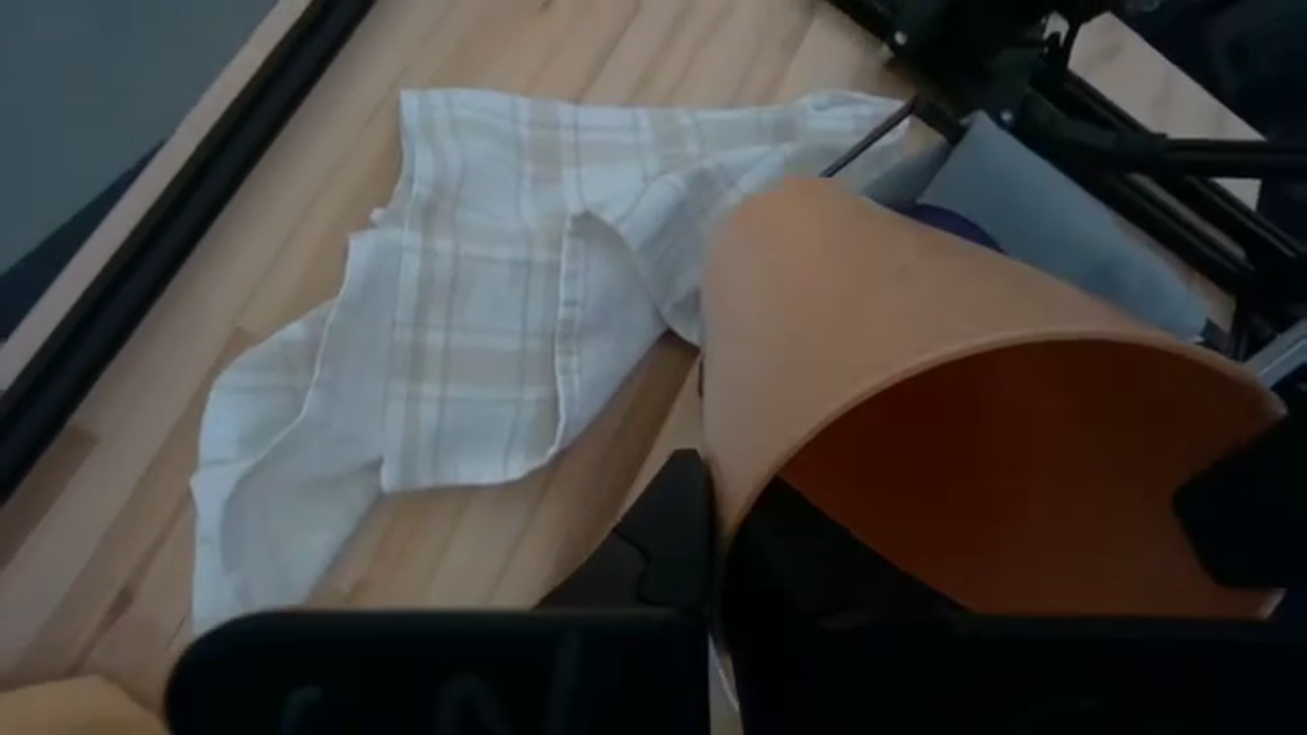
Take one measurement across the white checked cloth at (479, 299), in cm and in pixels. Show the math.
True size: about 38.0 cm
Edge pixels: (200, 628), (642, 108)
Apparent size = sqrt((642 - 200)^2 + (628 - 108)^2) = 682 px
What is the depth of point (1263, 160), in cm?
48.8
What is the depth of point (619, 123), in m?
0.422
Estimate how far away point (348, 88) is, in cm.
38.4
